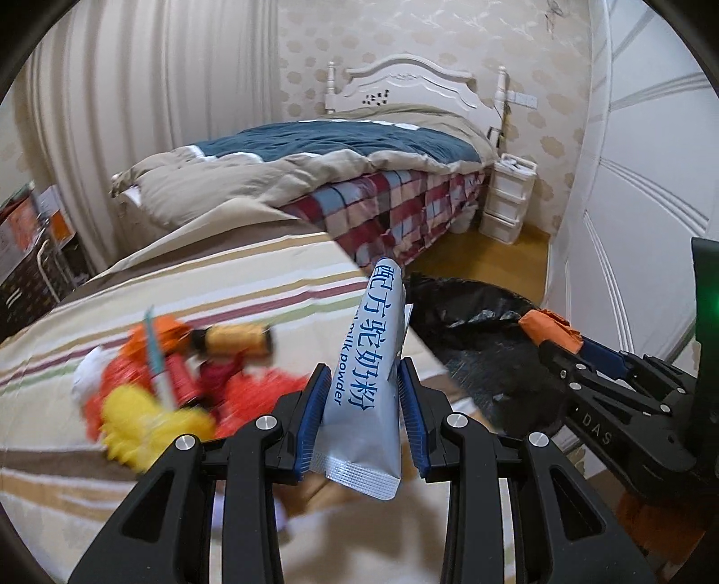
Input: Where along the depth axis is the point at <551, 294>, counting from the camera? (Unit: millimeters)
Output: 1071 mm
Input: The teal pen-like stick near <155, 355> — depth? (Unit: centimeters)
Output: 15.1 cm
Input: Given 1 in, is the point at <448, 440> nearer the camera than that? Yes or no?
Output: no
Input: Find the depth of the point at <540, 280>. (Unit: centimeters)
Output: 139.9 cm
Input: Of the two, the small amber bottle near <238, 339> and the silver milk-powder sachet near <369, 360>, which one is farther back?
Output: the small amber bottle
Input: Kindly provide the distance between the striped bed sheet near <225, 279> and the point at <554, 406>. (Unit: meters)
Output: 0.418 m
